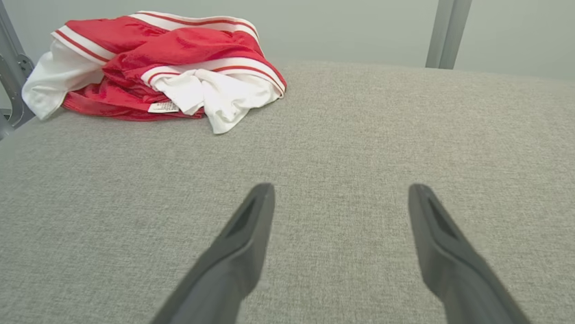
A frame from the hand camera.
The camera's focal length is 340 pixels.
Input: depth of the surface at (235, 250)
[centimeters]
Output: 8.0 cm or so.
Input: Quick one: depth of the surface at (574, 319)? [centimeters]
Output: Around 15.8 cm.
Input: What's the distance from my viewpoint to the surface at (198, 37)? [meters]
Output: 0.368 m.
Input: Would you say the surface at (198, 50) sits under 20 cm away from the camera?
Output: no
